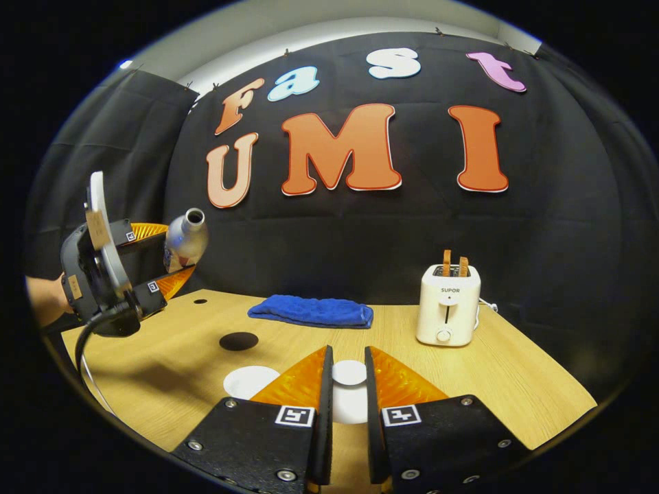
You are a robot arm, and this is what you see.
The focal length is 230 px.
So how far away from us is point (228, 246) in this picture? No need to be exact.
around 79 cm
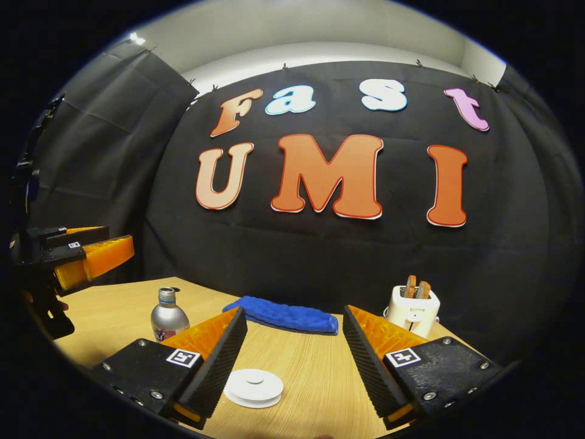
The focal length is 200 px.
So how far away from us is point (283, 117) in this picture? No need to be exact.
around 71 cm
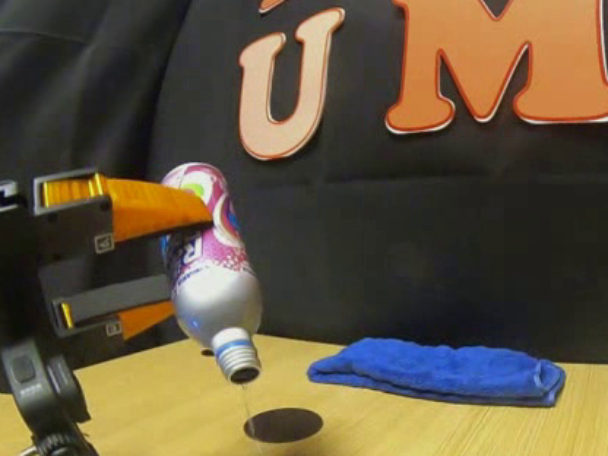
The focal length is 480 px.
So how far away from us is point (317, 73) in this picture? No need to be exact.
around 85 cm
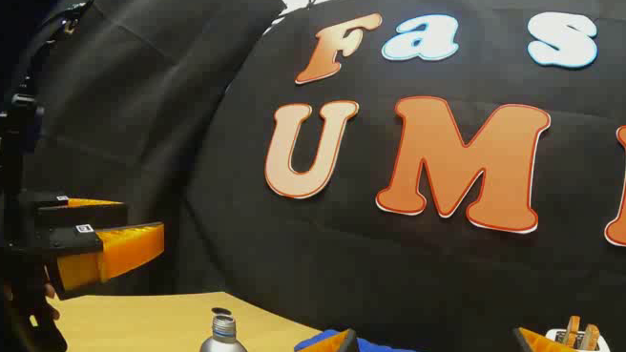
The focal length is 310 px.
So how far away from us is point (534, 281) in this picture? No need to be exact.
around 44 cm
